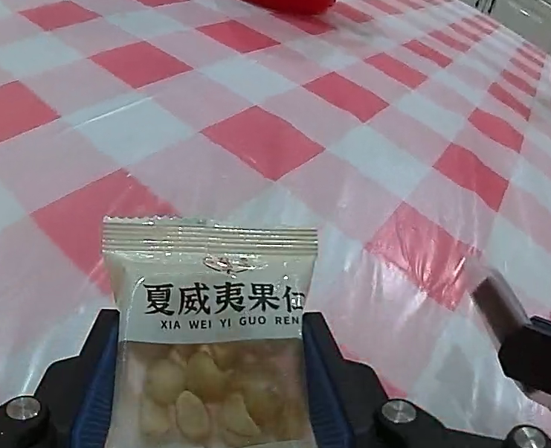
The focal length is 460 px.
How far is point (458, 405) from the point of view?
17.6 centimetres

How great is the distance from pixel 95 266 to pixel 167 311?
0.077 metres

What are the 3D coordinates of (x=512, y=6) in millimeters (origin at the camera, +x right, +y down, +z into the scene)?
(1113, -946, 1707)

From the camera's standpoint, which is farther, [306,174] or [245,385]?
[306,174]

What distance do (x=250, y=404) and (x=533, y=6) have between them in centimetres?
219.0

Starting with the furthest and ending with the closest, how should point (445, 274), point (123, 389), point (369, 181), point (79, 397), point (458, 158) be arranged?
point (458, 158), point (369, 181), point (445, 274), point (123, 389), point (79, 397)

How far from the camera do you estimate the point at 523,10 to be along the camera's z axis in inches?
66.59

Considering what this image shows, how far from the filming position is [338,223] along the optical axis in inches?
9.26

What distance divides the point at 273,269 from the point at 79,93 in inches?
7.80

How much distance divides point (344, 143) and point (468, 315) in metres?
0.136

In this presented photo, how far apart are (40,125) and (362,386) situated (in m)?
0.218

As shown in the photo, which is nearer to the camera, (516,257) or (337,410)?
(337,410)

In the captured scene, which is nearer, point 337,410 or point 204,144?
point 337,410

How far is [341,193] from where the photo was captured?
0.833 feet

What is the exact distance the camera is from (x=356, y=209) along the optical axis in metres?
0.248

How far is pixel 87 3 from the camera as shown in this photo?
35.7cm

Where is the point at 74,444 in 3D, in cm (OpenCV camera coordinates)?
(-3.4, 4.0, 7.0)

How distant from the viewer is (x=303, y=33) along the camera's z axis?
0.421 metres

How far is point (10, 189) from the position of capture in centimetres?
18.9

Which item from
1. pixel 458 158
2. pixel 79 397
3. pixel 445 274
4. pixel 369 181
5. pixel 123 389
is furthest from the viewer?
pixel 458 158

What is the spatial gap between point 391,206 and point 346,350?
104mm

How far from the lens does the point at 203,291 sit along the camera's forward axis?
118 millimetres

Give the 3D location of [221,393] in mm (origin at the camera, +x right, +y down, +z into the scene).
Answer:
(-13, 43, 110)
